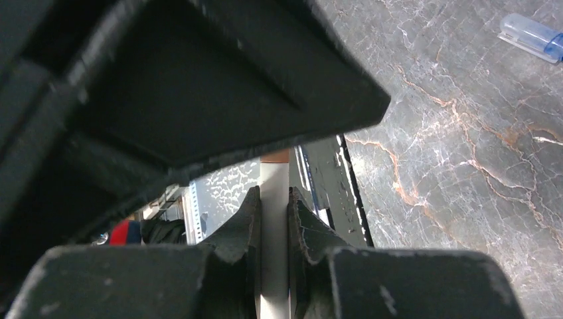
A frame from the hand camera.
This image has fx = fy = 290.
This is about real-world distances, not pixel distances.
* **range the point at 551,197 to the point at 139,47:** 231 millimetres.
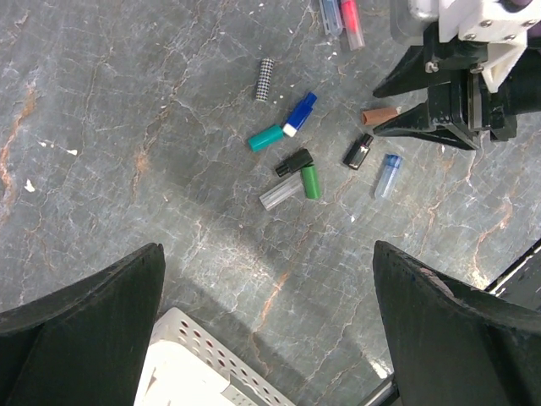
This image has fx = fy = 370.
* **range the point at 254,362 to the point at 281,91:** 262 millimetres.
